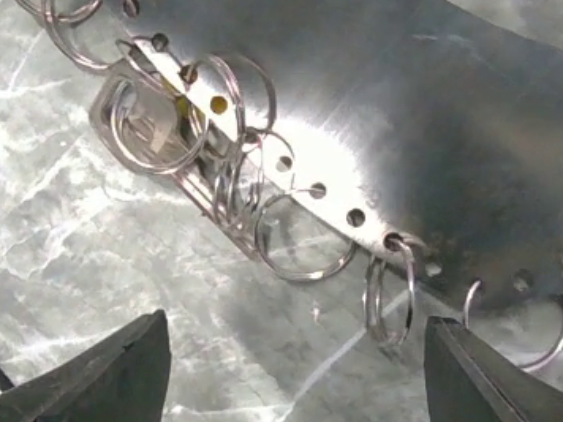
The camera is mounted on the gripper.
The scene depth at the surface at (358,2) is 5.5 in.
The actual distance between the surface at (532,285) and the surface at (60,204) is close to 4.6 in.
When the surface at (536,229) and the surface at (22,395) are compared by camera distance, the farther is the surface at (536,229).
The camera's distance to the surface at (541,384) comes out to 3.8 in.
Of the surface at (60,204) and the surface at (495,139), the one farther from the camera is the surface at (60,204).
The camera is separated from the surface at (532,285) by 5.5 in.
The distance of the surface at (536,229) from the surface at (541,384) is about 1.9 in.
